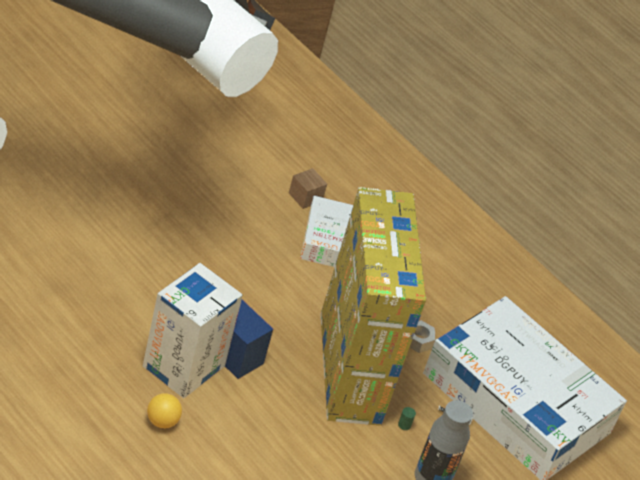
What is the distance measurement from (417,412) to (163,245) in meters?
0.368

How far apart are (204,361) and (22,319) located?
218 millimetres

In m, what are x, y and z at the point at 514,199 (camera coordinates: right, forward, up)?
(0.381, 3.562, 0.079)

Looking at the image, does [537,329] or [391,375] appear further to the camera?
[537,329]

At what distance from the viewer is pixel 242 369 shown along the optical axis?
2039mm

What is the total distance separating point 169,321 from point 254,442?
0.539 feet

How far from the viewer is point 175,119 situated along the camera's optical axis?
233.3 cm

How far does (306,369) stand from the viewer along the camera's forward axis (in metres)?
2.079

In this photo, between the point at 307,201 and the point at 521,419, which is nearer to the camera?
the point at 521,419

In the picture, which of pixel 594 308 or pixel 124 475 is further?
pixel 594 308

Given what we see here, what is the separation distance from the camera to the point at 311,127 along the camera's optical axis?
237.6 cm

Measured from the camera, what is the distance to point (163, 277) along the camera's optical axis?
213.5 cm

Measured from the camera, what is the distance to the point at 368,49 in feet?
12.467

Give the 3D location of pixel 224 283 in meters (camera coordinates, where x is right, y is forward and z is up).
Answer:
(-0.104, 1.978, -0.047)

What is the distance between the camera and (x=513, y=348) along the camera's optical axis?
2085mm

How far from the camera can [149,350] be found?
6.591 ft

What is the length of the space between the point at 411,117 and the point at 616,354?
153.6 centimetres
